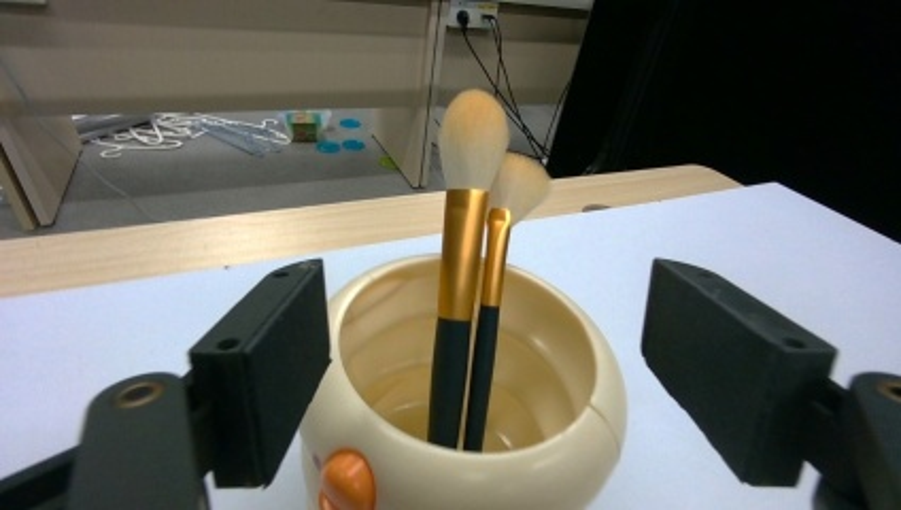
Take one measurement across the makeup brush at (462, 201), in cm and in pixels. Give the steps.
Physical size ≈ 11.0 cm
Opposite edges: (429, 400), (481, 92)
Size in pixels = √((481 − 429)² + (400 − 92)²) = 312 px
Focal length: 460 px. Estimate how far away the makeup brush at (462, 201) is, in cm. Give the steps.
Distance = focal length × physical size ÷ size in pixels = 460 × 11.0 ÷ 312 = 16.2 cm
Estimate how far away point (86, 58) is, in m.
1.225
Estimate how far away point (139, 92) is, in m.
1.320
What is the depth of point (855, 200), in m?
0.870
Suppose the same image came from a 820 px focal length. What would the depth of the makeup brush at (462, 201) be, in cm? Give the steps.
Distance = focal length × physical size ÷ size in pixels = 820 × 11.0 ÷ 312 = 28.9 cm
